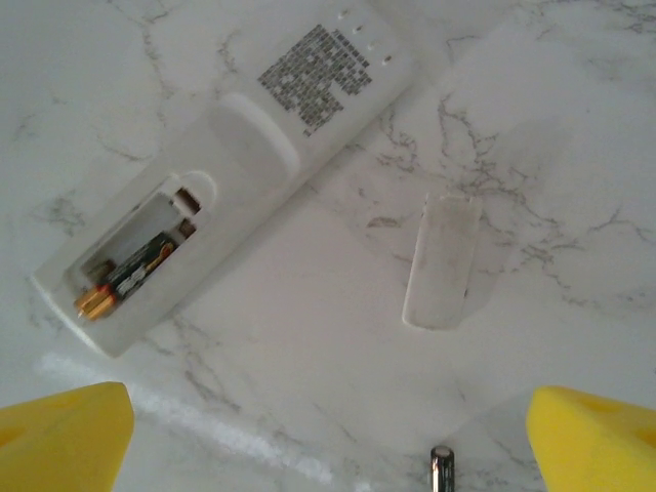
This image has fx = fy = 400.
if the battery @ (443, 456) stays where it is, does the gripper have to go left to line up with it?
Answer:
No.
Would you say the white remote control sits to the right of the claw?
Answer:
No.
